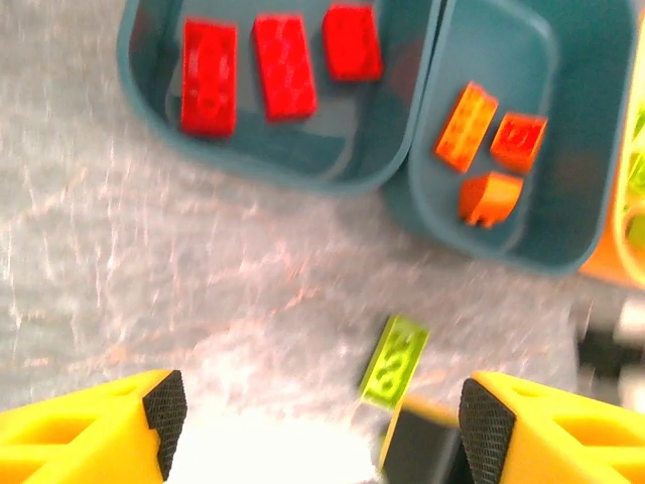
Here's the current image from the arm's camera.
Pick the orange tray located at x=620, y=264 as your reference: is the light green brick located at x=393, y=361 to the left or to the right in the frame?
left
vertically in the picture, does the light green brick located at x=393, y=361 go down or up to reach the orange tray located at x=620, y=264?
up
